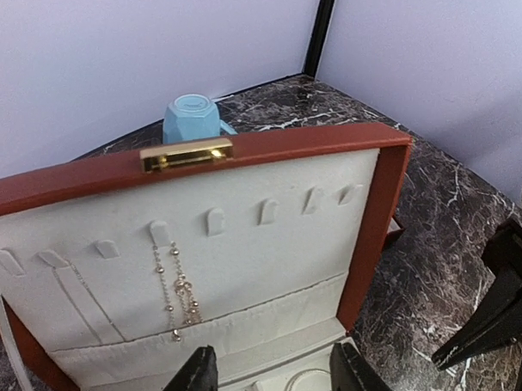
(1) wrist camera vertical offset from the gripper axis to the blue mug
In centimeters, please. Number only. Count up as positive.
Solution: +4.5
(2) Which direction, left or right, aligns the end effector with the blue mug?
Solution: left
(3) To aim the TCP right at the box lid, is that up or down in the image?
Solution: up
(4) How far into the scene is the blue mug, counting from the camera? In centimeters, please. Number only.
Solution: 33.0
(5) Along the gripper's pointing direction, would the box lid lie beyond a 4 centimetres advance?
Solution: yep
(6) How far should the hand move laterally to line up with the box lid? In centimeters, please. Number only. Positive means right.
Solution: +0.3
